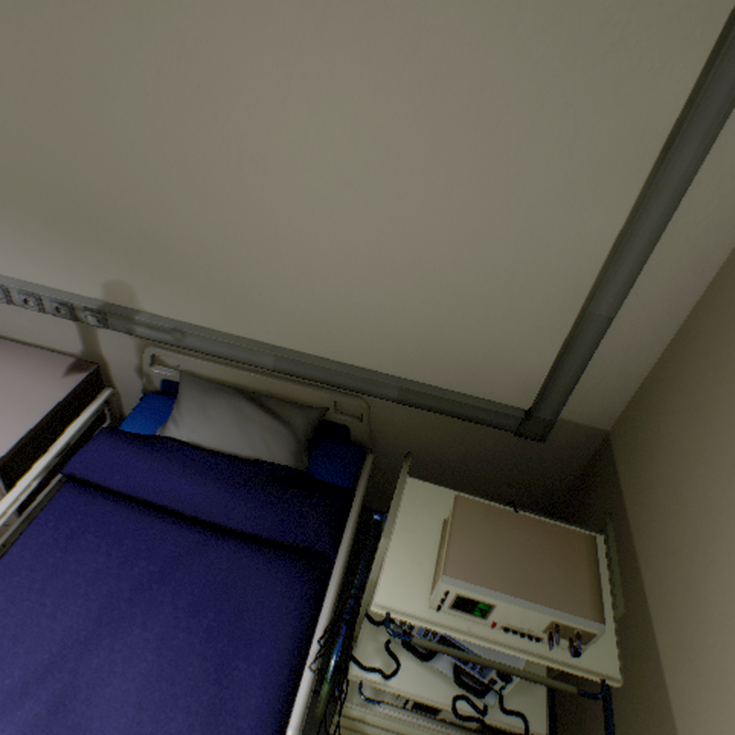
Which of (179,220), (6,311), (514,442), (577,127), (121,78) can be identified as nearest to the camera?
(577,127)

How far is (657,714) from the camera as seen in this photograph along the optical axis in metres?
1.19

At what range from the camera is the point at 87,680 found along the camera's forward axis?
55.0 inches

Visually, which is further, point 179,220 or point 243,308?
point 243,308

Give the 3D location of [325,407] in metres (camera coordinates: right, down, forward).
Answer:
(-0.16, 0.16, 2.05)

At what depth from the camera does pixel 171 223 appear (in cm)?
173

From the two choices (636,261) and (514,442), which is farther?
(514,442)

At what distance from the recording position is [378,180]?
1462 millimetres

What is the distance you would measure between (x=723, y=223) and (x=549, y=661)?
1246 mm

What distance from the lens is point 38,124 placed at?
1.61 m

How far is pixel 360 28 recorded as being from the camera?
123 cm

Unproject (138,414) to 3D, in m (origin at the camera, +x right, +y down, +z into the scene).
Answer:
(-0.92, 0.19, 2.10)

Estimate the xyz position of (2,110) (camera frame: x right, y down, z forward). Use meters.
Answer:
(-1.11, -0.79, 1.61)

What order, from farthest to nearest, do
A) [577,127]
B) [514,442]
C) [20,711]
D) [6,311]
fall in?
[6,311] > [514,442] > [20,711] > [577,127]

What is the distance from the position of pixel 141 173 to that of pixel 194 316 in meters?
0.54

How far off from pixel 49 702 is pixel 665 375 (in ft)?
6.54

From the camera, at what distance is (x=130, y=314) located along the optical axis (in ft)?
6.50

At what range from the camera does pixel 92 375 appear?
217 cm

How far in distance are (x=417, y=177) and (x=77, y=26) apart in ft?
3.30

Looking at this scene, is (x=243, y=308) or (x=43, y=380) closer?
(x=243, y=308)

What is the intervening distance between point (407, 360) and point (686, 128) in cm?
112

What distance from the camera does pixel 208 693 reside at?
4.58 ft

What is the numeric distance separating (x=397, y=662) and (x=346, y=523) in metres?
0.48
